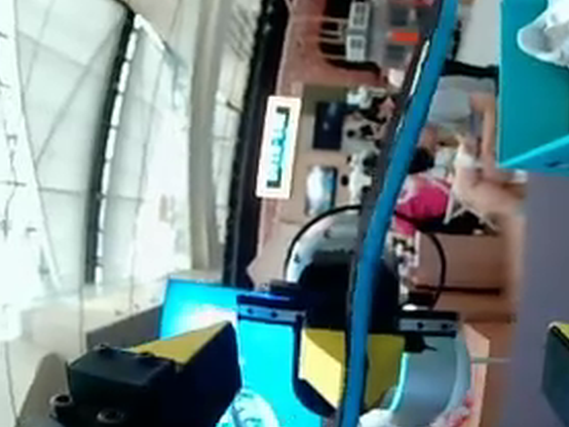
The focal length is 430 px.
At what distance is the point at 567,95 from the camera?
0.58 m

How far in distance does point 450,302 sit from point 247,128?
16.783 feet

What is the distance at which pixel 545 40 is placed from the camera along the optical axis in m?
0.50

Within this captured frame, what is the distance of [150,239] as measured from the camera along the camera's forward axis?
6.60 meters

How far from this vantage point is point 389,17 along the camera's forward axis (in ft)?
16.44

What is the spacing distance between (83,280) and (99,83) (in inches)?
107.14

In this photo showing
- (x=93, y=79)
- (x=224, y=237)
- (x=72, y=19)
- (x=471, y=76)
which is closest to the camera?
(x=471, y=76)

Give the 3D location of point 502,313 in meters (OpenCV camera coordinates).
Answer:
(1.364, 0.676, 2.486)

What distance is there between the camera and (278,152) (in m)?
7.08

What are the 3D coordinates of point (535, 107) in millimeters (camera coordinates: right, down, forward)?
(392, -166, 587)

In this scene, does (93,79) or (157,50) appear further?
(157,50)

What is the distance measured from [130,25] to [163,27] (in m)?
0.56

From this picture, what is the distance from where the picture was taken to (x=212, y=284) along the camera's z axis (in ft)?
5.34

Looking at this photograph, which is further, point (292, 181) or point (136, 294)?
point (292, 181)

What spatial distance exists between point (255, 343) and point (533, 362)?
3.424 ft

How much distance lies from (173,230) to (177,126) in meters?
1.64

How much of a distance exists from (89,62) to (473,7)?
501.4cm

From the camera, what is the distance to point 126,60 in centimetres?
578.7

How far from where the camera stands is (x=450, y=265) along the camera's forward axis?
9.318 feet

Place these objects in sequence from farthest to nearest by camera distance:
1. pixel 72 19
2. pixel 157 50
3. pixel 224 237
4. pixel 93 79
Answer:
pixel 224 237 > pixel 157 50 > pixel 93 79 > pixel 72 19

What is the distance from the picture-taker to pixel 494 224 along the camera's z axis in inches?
117.00

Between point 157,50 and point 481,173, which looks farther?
point 157,50

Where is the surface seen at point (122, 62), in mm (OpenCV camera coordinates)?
(-2476, -2086, 5777)
